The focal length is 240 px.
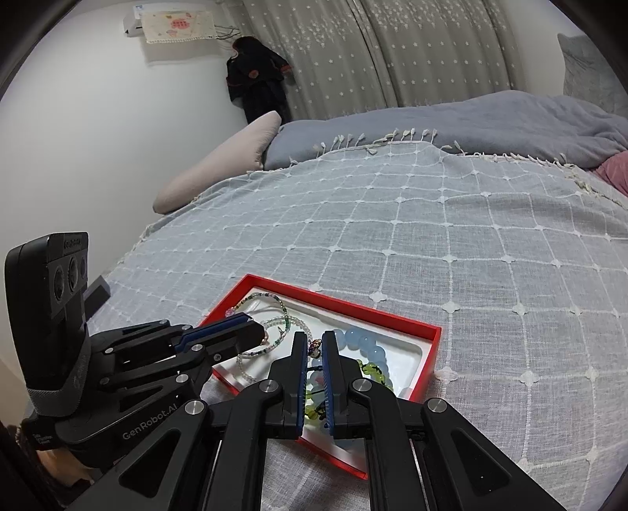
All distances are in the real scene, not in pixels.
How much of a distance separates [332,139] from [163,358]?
0.725 metres

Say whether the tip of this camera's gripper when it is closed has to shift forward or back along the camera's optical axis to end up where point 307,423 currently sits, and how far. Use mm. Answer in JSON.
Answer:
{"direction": "back", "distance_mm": 19}

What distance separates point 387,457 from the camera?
0.047 meters

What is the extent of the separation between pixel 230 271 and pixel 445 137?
59.7cm

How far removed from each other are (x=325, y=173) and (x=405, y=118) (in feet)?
1.457

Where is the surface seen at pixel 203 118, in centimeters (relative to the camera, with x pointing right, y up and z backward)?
(-92.0, 131.0, -153.6)

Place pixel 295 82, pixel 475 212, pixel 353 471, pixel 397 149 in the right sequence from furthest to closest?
pixel 295 82, pixel 397 149, pixel 475 212, pixel 353 471

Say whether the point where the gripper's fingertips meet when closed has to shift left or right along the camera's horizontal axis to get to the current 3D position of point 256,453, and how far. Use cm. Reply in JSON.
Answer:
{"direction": "left", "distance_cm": 1.6}

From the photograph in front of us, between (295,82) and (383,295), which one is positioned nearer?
(383,295)

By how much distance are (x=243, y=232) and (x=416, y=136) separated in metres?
0.503

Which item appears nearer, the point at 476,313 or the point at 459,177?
the point at 476,313

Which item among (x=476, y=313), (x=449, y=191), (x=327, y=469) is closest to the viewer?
(x=327, y=469)

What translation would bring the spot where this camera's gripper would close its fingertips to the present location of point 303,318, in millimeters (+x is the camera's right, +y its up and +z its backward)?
(-10, 4, -61)

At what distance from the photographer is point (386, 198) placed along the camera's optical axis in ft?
1.271

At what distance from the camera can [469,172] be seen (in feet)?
1.215

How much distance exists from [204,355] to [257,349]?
0.066 meters

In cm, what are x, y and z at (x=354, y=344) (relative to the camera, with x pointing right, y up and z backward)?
(2.6, -4.4, -15.3)

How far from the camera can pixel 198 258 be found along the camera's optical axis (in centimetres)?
43.7

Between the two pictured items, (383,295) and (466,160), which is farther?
(466,160)

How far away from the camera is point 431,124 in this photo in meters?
0.548

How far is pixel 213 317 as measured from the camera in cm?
20.4

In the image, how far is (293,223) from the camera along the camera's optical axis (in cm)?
41.4

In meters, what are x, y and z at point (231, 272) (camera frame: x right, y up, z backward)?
(-0.125, 0.007, -0.352)

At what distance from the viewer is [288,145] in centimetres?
78.4

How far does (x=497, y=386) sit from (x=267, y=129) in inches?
42.64

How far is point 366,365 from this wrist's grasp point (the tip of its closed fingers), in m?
0.031

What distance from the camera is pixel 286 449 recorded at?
0.478ft
